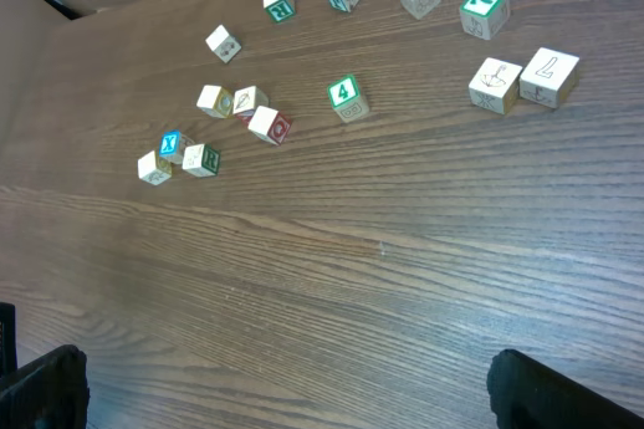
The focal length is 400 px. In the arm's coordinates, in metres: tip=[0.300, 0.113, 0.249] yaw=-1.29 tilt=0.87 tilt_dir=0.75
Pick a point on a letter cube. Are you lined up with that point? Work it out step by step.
Letter cube: at (481, 23)
Going straight down, the gripper lands at: (455, 360)
Gap right in the image ≈ 0.055 m
Gap up in the image ≈ 0.279 m
Image right, in the arm's axes = (cos(yaw), sin(yaw)) = (cos(-1.29), sin(-1.29)) = (0.277, -0.961)
Image up, in the arm's axes = (-sin(yaw), cos(yaw)) = (0.961, 0.277)
Move = gap right × image right + gap up × image up = 0.055 × (0.277, -0.961) + 0.279 × (0.961, 0.277) = (0.283, 0.024) m
Goal = tip + move = (0.300, 0.113) + (0.283, 0.024) = (0.583, 0.137) m
Length of the move = √(0.283² + 0.024²) = 0.284 m
Lined up (within 0.02 m)? 0.284 ≥ 0.02, so no
